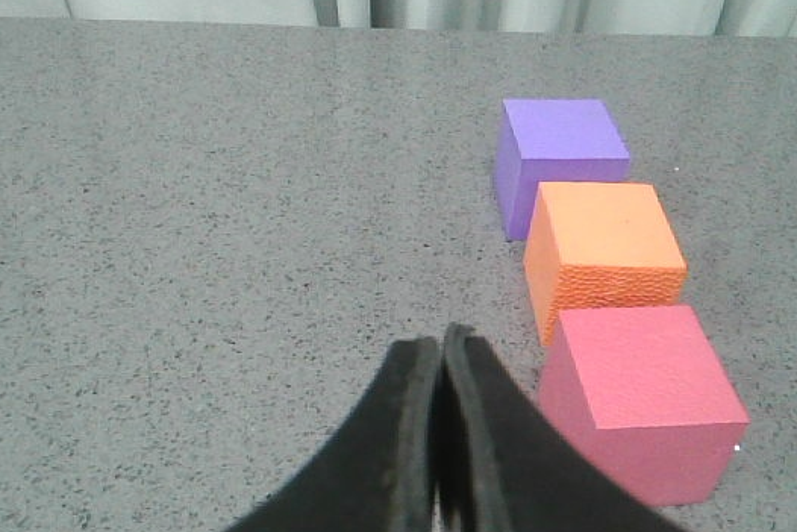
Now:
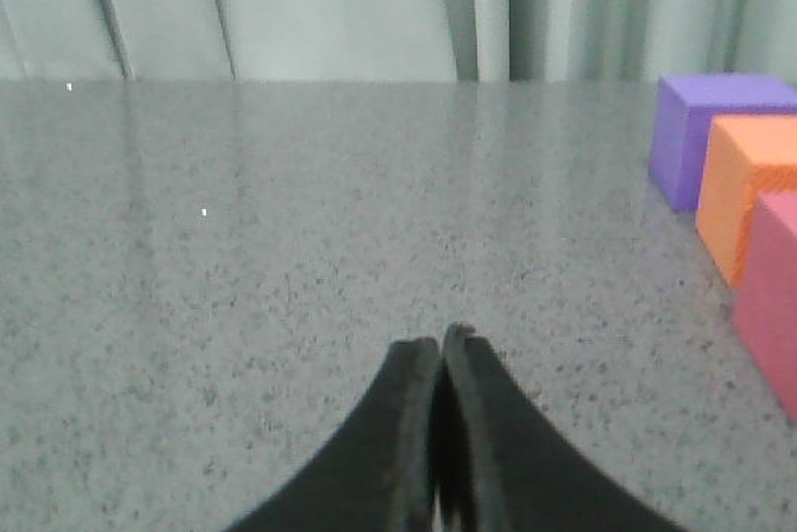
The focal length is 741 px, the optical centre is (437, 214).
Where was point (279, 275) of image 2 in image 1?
[138, 342]
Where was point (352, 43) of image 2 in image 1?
out of view
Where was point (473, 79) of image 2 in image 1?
[333, 24]
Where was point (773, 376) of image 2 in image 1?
hidden
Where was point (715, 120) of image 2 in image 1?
[541, 188]
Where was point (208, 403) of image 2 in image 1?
[80, 520]
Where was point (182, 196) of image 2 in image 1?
[29, 222]
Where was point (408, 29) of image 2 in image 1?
out of view
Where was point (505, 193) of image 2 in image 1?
[357, 213]
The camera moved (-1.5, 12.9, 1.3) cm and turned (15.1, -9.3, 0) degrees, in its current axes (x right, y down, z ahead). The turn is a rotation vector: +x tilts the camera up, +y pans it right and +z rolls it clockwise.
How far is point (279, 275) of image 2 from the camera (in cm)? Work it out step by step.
In image 1: (138, 342)
Lens distortion: small
Without the rotation = (138, 342) rotated by (-15.1, 9.3, 0) degrees = (252, 545)
Disparity in y = 545 - 275 = 270 px
Pixels from centre = 545 - 214 = 331 px
Depth = (focal length · move down - pixels from centre · move ahead) / disparity = (741 · 12.9 - 331 · 1.3) / 270 = (9558.9 - 430.3) / 270 = 9128.6 / 270 = 33.8 cm
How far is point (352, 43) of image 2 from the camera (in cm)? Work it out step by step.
In image 1: out of view, so can't triangulate
Depth ≈ 63.9 cm
